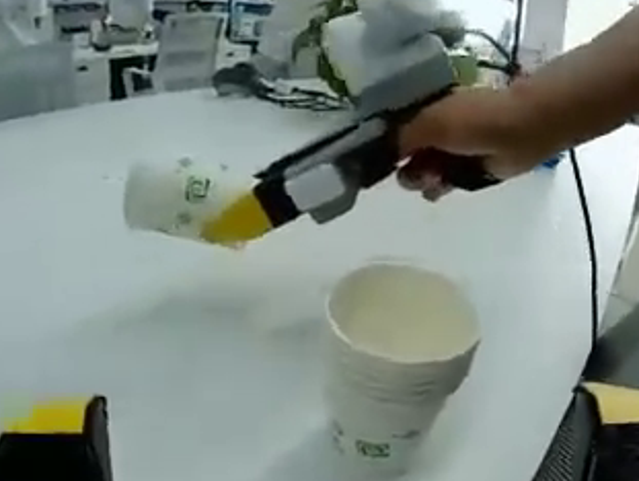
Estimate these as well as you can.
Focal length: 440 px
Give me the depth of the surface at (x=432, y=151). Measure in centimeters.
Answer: 27.5
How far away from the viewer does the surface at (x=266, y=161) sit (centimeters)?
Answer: 69.1
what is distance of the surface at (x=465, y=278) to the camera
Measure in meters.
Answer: 0.420
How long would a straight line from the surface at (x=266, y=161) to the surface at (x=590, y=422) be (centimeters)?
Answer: 65.0
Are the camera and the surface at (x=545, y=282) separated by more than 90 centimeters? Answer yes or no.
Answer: no
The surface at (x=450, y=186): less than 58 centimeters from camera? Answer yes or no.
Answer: yes
